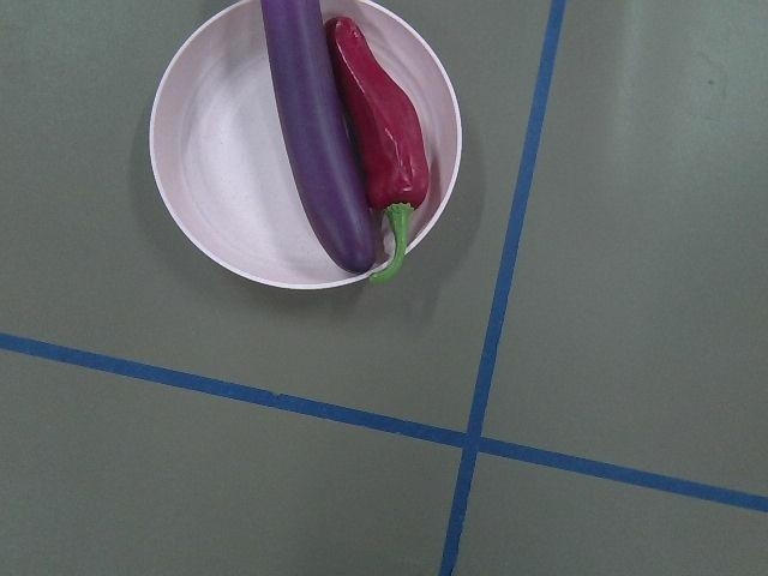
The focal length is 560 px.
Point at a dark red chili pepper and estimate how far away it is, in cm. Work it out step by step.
Pixel: (382, 113)
Opposite edges: (366, 41), (405, 252)
Apparent size = √((405 − 366)² + (252 − 41)²) = 215 px
Real size ≈ 14.1 cm
Depth = focal length × real size / apparent size = 560 × 14.1 / 215 = 36.7 cm
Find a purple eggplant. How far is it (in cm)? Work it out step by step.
Pixel: (321, 153)
Opposite edges: (286, 142), (345, 128)
Apparent size = √((345 − 286)² + (142 − 128)²) = 61 px
Real size ≈ 3.7 cm
Depth = focal length × real size / apparent size = 560 × 3.7 / 61 = 34.0 cm
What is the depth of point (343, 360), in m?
0.373
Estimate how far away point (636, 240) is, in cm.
38.6
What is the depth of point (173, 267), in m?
0.375
